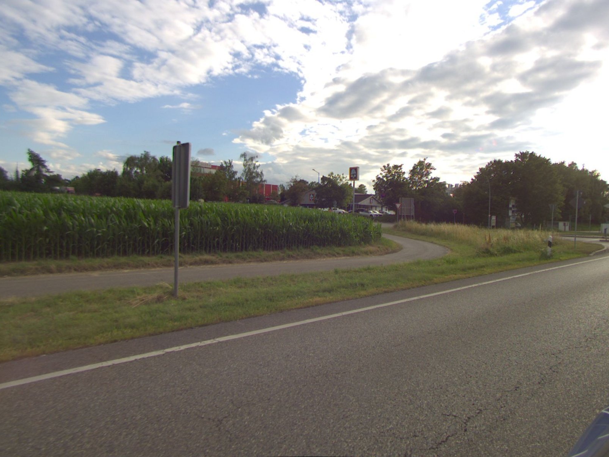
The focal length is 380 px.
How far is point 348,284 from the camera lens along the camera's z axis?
9.08 m

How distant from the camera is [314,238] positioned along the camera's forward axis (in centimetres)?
1881

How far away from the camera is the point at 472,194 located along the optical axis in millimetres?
63909

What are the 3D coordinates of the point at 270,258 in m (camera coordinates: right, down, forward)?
(-1.38, 1.17, 15.32)

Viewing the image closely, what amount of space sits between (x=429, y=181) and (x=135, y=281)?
73004 mm

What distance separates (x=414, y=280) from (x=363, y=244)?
457 inches

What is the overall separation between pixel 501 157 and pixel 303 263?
60143 millimetres

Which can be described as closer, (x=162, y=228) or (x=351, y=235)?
(x=162, y=228)

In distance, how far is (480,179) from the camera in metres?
64.3

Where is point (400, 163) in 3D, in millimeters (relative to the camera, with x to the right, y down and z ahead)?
(18754, -12055, 72799)

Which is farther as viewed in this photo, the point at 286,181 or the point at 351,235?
the point at 286,181

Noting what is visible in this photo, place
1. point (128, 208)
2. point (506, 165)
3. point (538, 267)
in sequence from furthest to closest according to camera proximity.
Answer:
1. point (506, 165)
2. point (128, 208)
3. point (538, 267)

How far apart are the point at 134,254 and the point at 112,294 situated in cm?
559

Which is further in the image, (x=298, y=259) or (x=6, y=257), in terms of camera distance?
(x=298, y=259)

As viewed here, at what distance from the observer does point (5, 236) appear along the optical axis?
11054mm

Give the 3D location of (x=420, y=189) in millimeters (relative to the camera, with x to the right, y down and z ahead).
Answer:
(23224, -7520, 75249)

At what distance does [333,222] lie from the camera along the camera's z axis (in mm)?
20329

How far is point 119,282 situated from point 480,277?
9711mm

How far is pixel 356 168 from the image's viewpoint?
71207mm

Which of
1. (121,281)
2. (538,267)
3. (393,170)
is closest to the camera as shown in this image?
(121,281)

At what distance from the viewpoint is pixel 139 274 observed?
11214 millimetres

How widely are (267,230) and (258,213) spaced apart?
100cm

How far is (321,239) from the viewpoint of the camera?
19088mm
